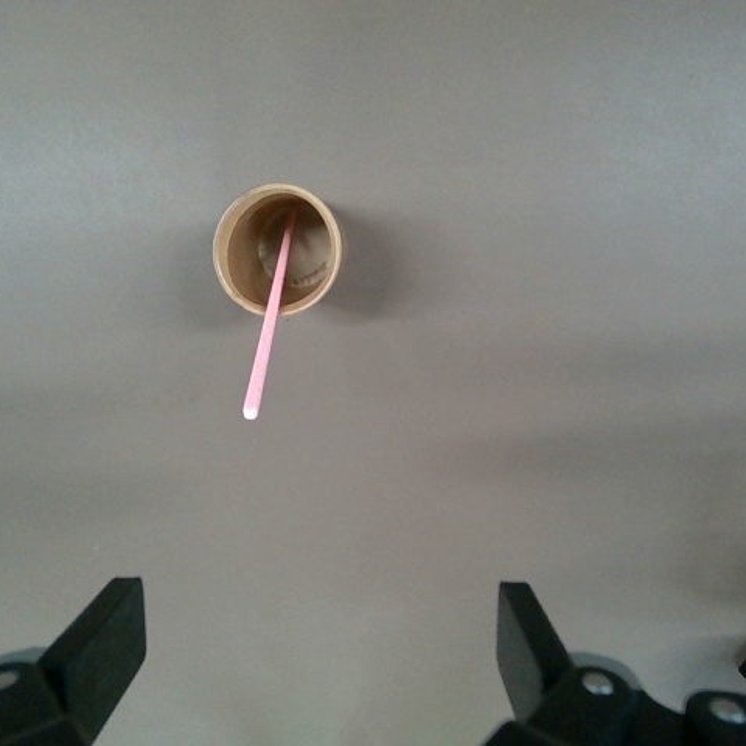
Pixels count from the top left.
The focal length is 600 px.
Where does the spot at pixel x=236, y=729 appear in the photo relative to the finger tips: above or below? Below.
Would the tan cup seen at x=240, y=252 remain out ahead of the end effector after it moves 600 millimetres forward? Nope.
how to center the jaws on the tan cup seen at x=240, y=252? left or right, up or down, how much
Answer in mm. 75 millimetres left / 115 millimetres up.
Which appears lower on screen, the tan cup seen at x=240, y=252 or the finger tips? The finger tips.
